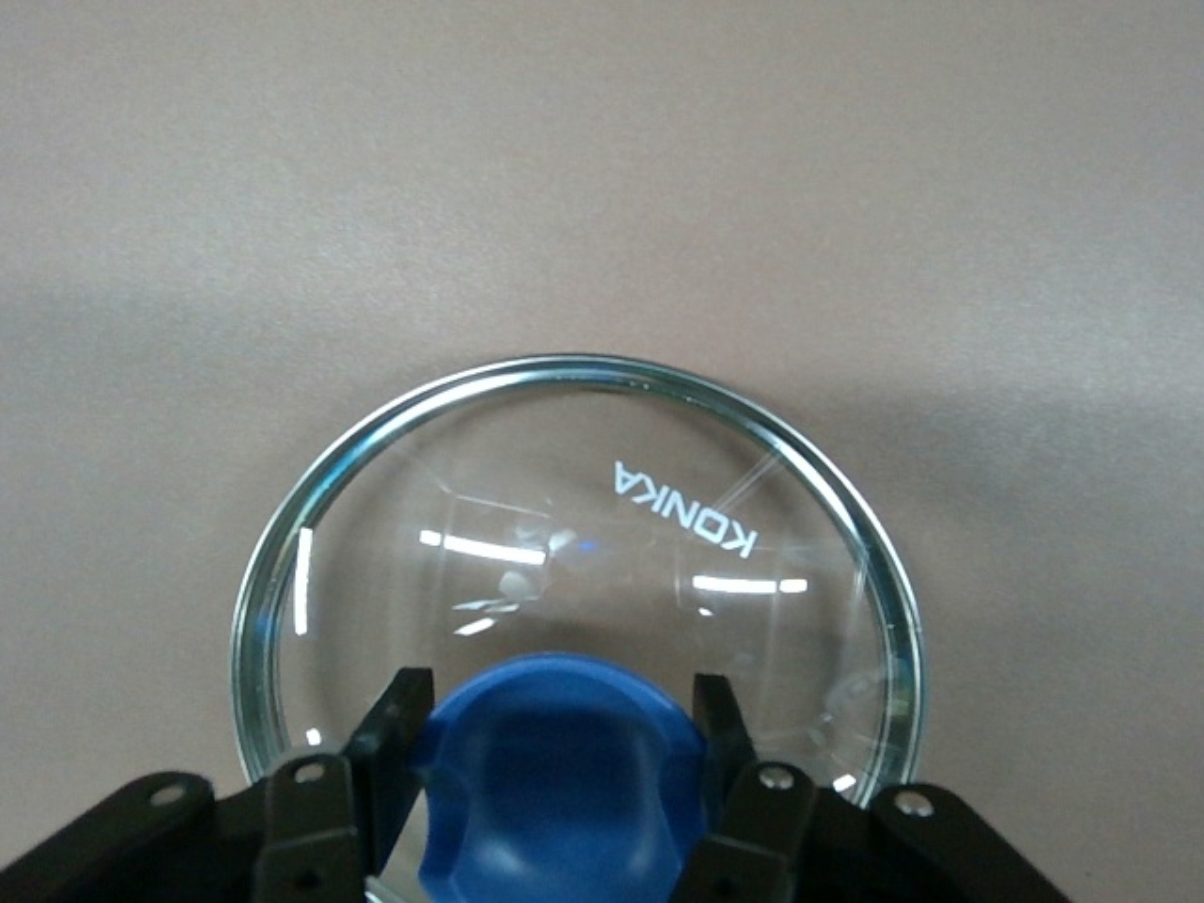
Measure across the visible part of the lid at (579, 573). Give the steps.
Actual size ~ 16.5 cm
Opposite edges: (250, 561), (906, 586)
Size in pixels = sqrt((906 - 250)**2 + (586 - 561)**2) = 656 px
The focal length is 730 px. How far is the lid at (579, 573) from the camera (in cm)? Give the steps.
Distance = focal length * actual size / size in pixels = 730 * 16.5 / 656 = 18.4 cm
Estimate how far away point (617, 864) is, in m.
0.131
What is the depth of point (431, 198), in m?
0.191
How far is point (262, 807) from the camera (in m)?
0.112
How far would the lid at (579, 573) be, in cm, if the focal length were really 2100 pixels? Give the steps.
Distance = focal length * actual size / size in pixels = 2100 * 16.5 / 656 = 52.8 cm
